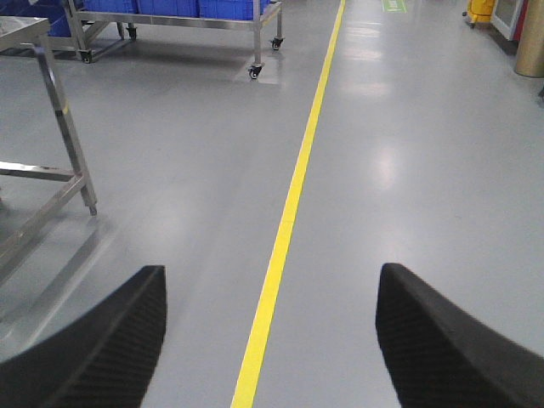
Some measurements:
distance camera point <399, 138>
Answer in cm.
234.1 cm
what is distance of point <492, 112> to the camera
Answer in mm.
2630 mm
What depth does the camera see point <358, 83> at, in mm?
3049 mm
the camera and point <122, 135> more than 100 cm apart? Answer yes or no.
yes
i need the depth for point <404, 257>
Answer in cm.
156.9 cm
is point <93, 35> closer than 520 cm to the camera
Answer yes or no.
yes
